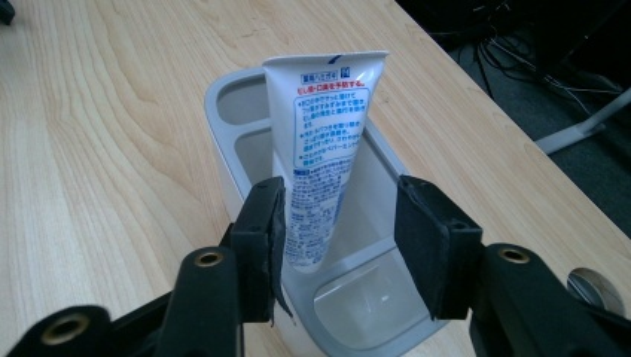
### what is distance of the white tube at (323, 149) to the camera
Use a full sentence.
The white tube at (323, 149) is at a depth of 146 millimeters.

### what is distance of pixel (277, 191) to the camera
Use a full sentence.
Pixel (277, 191) is at a depth of 93 millimeters.

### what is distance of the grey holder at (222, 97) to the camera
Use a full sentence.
The grey holder at (222, 97) is at a depth of 162 millimeters.

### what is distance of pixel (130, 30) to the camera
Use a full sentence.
Pixel (130, 30) is at a depth of 329 millimeters.

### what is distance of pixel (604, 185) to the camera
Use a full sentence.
Pixel (604, 185) is at a depth of 1336 millimeters.

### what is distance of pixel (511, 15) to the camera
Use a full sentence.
Pixel (511, 15) is at a depth of 1570 millimeters.

